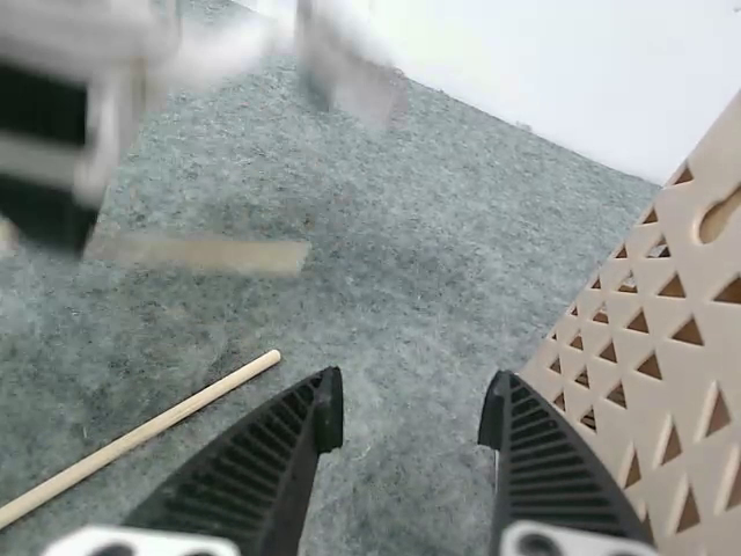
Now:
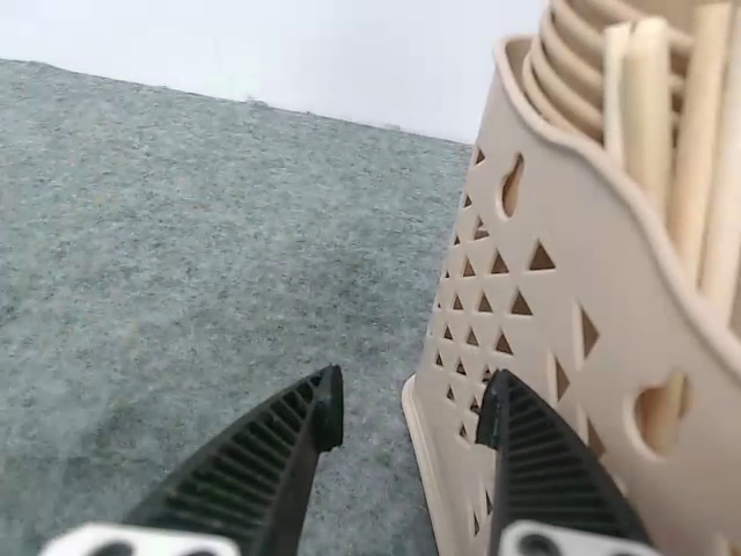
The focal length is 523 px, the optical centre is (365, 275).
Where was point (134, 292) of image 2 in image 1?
[254, 230]
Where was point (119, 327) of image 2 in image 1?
[237, 264]
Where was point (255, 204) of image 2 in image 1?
[377, 172]
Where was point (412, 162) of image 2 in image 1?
[536, 167]
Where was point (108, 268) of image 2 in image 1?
[233, 200]
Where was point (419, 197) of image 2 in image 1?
[538, 205]
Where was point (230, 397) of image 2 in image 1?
[329, 359]
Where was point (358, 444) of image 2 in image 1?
[443, 438]
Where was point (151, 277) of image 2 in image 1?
[271, 219]
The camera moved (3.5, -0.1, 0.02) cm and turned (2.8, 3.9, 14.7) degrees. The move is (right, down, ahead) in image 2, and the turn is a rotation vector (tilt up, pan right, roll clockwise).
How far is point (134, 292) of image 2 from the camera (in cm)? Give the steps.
In image 1: (254, 230)
Lens distortion: small
Corrected for the turn = (254, 230) rotated by (-2.8, -3.9, -14.7) degrees = (212, 289)
Disparity in x = 212 − 134 = 78 px
Pixels from centre = 212 − 365 = -153 px
Depth = (focal length × move right − pixels from centre × move ahead) / disparity = (523 × 3.5 − (-153) × 0.02) / 78 = (1830.5 − (-3.06)) / 78 = 1833.56 / 78 = 23.5 cm
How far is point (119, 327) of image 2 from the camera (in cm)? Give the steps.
In image 1: (237, 264)
Lens distortion: small
Corrected for the turn = (237, 264) rotated by (-2.8, -3.9, -14.7) degrees = (203, 327)
Disparity in x = 203 − 119 = 84 px
Pixels from centre = 203 − 365 = -162 px
Depth = (focal length × move right − pixels from centre × move ahead) / disparity = (523 × 3.5 − (-162) × 0.02) / 84 = (1830.5 − (-3.24)) / 84 = 1833.74 / 84 = 21.8 cm
